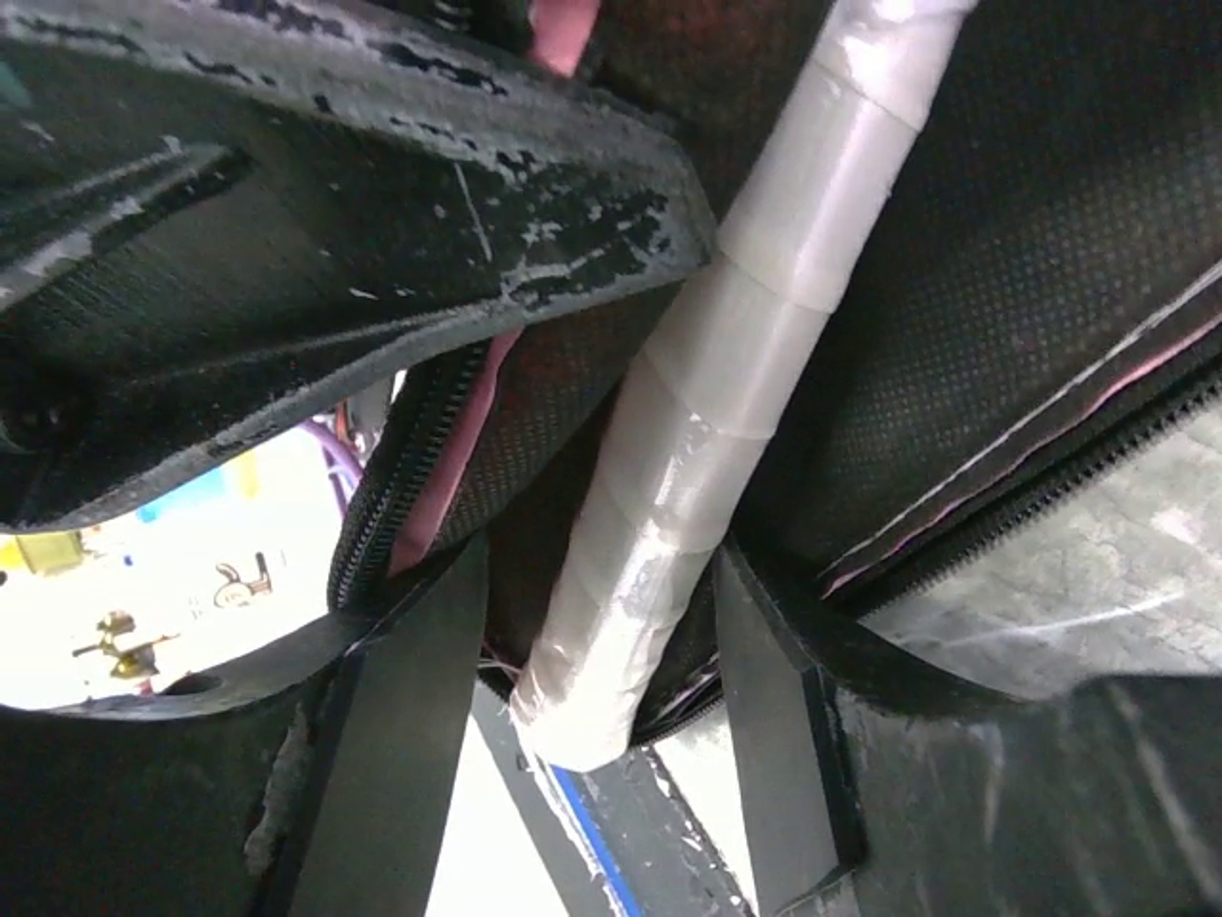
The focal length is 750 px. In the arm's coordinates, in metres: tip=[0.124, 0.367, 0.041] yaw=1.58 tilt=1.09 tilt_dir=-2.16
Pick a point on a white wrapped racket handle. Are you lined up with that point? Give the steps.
White wrapped racket handle: pixel (695, 461)
Going straight down, the gripper lands at: (598, 548)
Gap right in the image: about 0.031 m
Gap up in the image: about 0.029 m
Image right, in the arm's axes = (cos(yaw), sin(yaw)) = (cos(1.58), sin(1.58)) = (-0.009, 1.000)
Image up, in the arm's axes = (-sin(yaw), cos(yaw)) = (-1.000, -0.009)
Move = gap right * image right + gap up * image up = 0.031 * (-0.009, 1.000) + 0.029 * (-1.000, -0.009) = (-0.029, 0.031) m
New position = tip + move = (0.124, 0.367) + (-0.029, 0.031) = (0.095, 0.398) m
Length of the move = sqrt((-0.029)^2 + 0.031^2) = 0.042 m
Lined up (within 0.02 m)? 0.042 >= 0.02, so no
